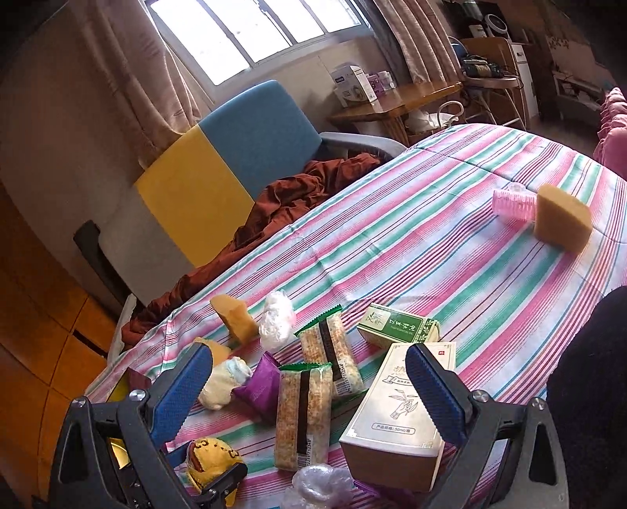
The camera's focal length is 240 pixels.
The spot at pixel [307, 394] or the armchair seen at [220, 172]: which one is farther away from the camera? armchair seen at [220, 172]
What's the depth to the white carton seen at [396, 427], in centimetres? 9.8
What depth would a depth sensor at the camera report for the spot at pixel [401, 242], in centimetres? 30.4
How far is the armchair seen at [220, 172] located from the white carton seen at [396, 427], in centimetres? 97.6
Which is farther out, the spot at pixel [450, 262] or the spot at pixel [345, 74]? spot at pixel [345, 74]
How far do you reckon the spot at pixel [401, 242] is from the spot at pixel [376, 249], in centimetres? 3.6
